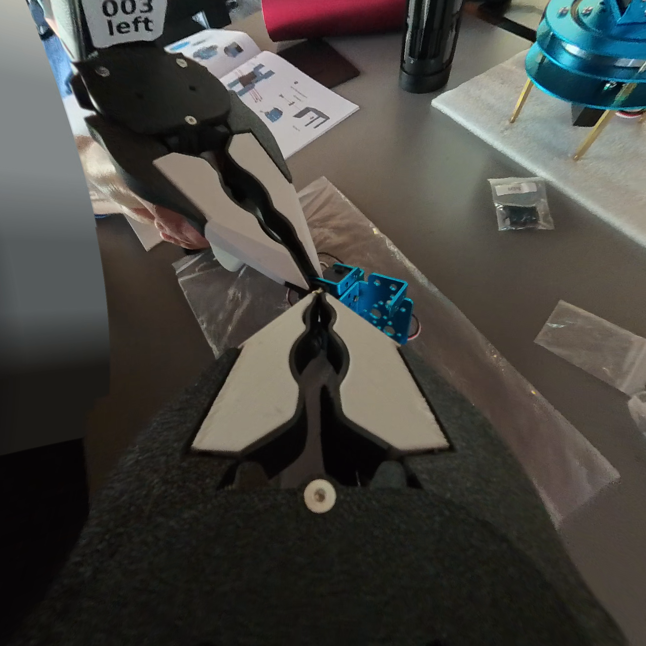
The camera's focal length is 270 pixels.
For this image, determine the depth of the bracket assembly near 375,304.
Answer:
around 0.162 metres
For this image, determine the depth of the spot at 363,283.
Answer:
around 0.162 metres
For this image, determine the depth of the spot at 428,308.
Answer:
around 0.205 metres
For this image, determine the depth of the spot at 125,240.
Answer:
around 0.286 metres
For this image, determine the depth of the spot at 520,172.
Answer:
around 0.243 metres
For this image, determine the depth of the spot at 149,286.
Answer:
around 0.256 metres
